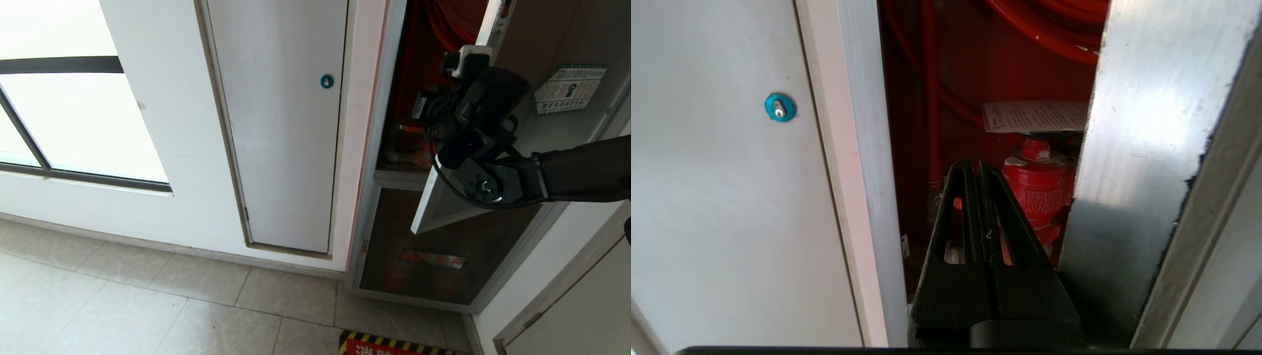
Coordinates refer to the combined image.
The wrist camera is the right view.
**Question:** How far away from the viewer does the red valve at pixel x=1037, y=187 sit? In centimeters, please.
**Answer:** 45.5 centimeters

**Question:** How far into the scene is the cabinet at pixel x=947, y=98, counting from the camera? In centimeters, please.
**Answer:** 48.9 centimeters

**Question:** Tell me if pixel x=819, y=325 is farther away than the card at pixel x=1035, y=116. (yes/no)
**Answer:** yes

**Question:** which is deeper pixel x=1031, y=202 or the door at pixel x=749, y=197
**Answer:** the door at pixel x=749, y=197

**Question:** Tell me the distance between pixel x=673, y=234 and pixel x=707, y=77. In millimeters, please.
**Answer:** 358 millimeters

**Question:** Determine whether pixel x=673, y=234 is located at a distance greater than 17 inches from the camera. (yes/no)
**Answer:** yes

